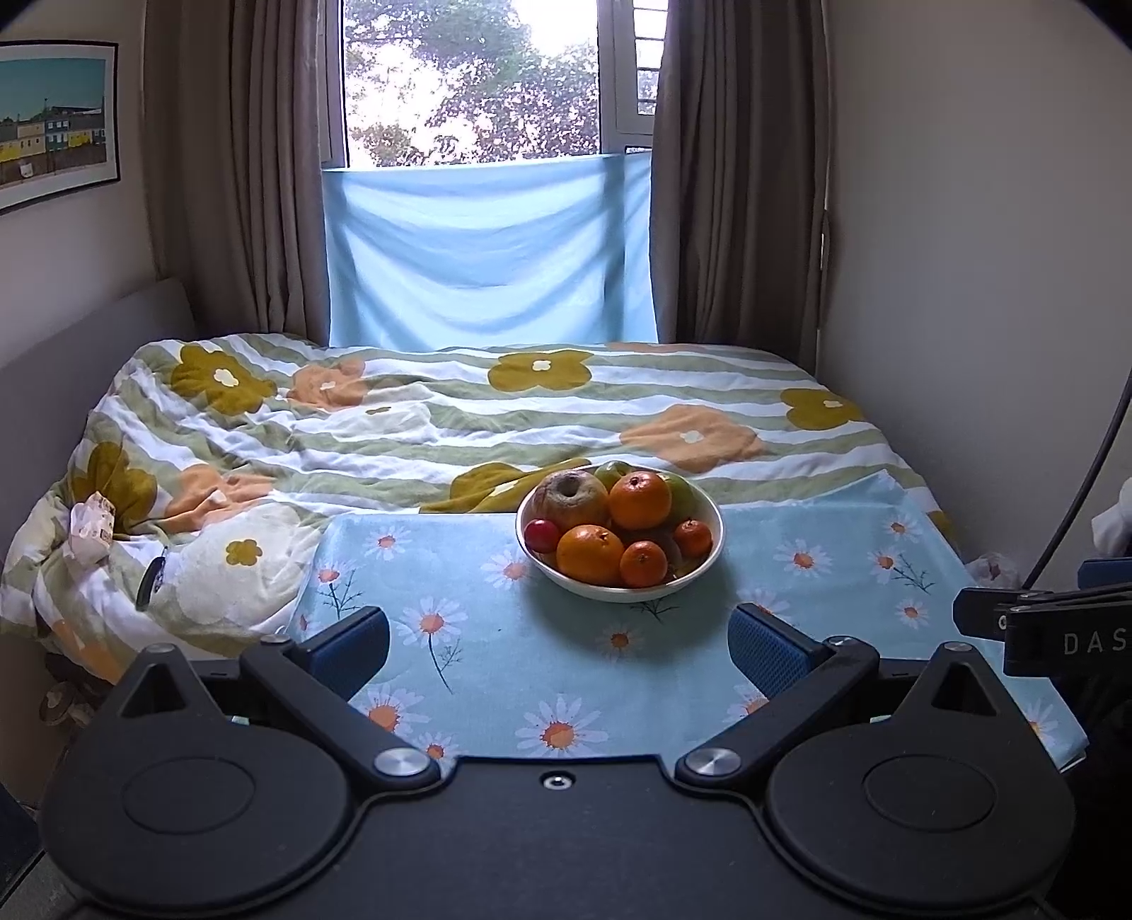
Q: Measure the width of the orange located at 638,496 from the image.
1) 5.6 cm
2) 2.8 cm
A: 1
